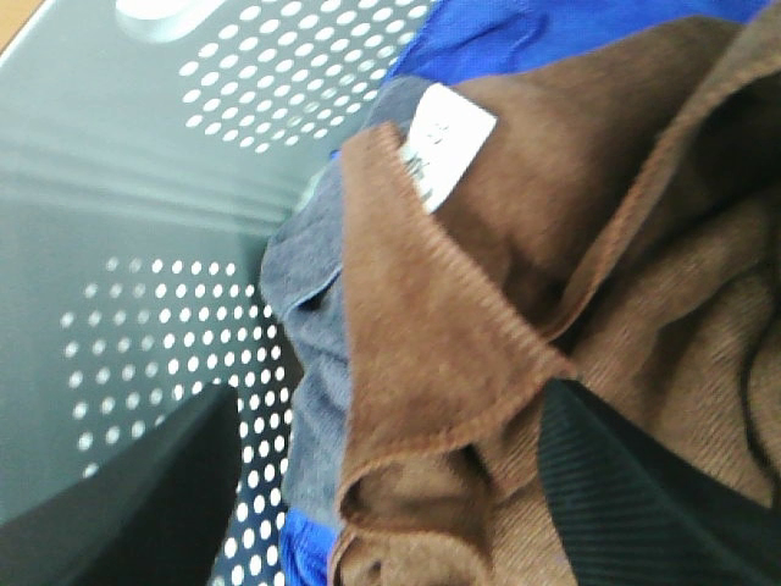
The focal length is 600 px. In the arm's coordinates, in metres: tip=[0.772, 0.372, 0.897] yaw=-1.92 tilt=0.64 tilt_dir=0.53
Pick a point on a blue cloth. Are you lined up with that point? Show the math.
Blue cloth: pixel (488, 37)
Where the gripper would land if lowered vertically: (453, 397)
Offset right in the image ~ -0.023 m (as if seen from straight overhead; perspective puts the point's pixel right of the landing spot)
Offset up in the image ~ 0.129 m
Image right, in the arm's axes = (cos(yaw), sin(yaw)) = (cos(-1.92), sin(-1.92)) = (-0.342, -0.940)
Image up, in the arm's axes = (-sin(yaw), cos(yaw)) = (0.940, -0.342)
Move = offset right * image right + offset up * image up = -0.023 * (-0.342, -0.940) + 0.129 * (0.940, -0.342) = (0.129, -0.022) m
Target = tip + move = (0.772, 0.372) + (0.129, -0.022) = (0.901, 0.350) m
Distance to move = sqrt(0.129**2 + (-0.022)**2) = 0.131 m
Lined up (within 0.02 m)? 0.131 >= 0.02, so no
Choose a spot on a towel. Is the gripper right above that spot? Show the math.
Towel: pixel (633, 269)
Where the gripper would land if lowered vertically: (453, 397)
Offset right in the image ~ 0.038 m
Offset up in the image ~ 0.033 m
Image right, in the arm's axes = (cos(yaw), sin(yaw)) = (cos(-1.92), sin(-1.92)) = (-0.342, -0.940)
Image up, in the arm's axes = (-sin(yaw), cos(yaw)) = (0.940, -0.342)
Move = offset right * image right + offset up * image up = 0.038 * (-0.342, -0.940) + 0.033 * (0.940, -0.342) = (0.018, -0.047) m
Target = tip + move = (0.772, 0.372) + (0.018, -0.047) = (0.790, 0.325) m
Distance to move = sqrt(0.018**2 + (-0.047)**2) = 0.050 m
Lined up (within 0.02 m)? 0.050 >= 0.02, so no
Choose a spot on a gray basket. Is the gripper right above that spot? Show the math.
Gray basket: pixel (133, 243)
Where the gripper would land if lowered vertically: (453, 397)
Offset right in the image ~ -0.147 m
Offset up in the image ~ 0.043 m
Image right, in the arm's axes = (cos(yaw), sin(yaw)) = (cos(-1.92), sin(-1.92)) = (-0.342, -0.940)
Image up, in the arm's axes = (-sin(yaw), cos(yaw)) = (0.940, -0.342)
Move = offset right * image right + offset up * image up = -0.147 * (-0.342, -0.940) + 0.043 * (0.940, -0.342) = (0.091, 0.123) m
Target = tip + move = (0.772, 0.372) + (0.091, 0.123) = (0.863, 0.495) m
Distance to move = sqrt(0.091**2 + 0.123**2) = 0.153 m
Lined up (within 0.02 m)? 0.153 >= 0.02, so no
